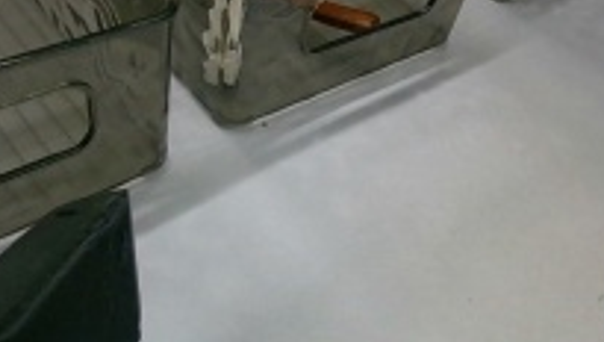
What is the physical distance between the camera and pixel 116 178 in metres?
0.247

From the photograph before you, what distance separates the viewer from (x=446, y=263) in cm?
25.6

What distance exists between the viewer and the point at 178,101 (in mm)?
291

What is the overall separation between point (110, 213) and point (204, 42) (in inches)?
7.15

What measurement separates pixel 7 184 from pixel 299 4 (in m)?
0.123

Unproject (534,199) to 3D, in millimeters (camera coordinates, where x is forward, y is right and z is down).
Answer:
(289, 107, 13)

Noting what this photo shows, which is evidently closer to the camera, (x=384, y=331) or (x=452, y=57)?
(x=384, y=331)

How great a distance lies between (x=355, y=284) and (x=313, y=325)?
2.5 cm

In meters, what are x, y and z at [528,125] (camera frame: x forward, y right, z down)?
(0.323, 0.116, -0.023)

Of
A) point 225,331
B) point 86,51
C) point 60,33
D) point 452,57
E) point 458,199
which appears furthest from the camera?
point 452,57

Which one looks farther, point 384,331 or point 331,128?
point 331,128

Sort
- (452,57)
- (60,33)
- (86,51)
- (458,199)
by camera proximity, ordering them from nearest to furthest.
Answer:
(86,51)
(458,199)
(60,33)
(452,57)

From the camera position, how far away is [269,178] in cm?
27.1

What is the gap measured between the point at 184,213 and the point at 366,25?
13.1 cm

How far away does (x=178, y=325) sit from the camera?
220 millimetres

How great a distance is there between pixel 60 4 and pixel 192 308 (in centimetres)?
15.5

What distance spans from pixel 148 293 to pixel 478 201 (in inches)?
5.78

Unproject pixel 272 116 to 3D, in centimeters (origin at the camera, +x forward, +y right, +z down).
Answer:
(29.5, -1.3, -2.5)

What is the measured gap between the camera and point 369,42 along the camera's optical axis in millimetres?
302

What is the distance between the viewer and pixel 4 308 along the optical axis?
6.8 cm

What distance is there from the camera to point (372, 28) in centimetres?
30.0

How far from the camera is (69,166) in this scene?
0.737 ft

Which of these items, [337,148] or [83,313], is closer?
[83,313]
